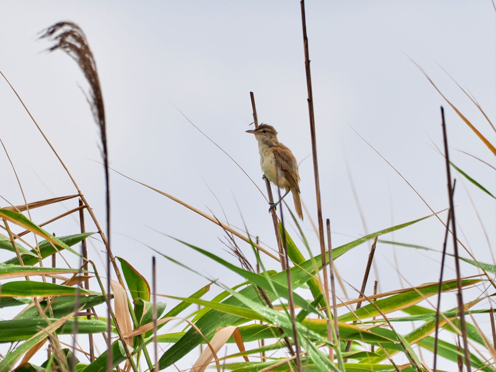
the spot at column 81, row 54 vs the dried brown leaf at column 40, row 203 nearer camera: the spot at column 81, row 54
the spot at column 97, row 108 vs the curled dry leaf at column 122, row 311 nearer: the spot at column 97, row 108
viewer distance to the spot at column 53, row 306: 111.0 centimeters
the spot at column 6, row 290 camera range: 104.3 centimeters
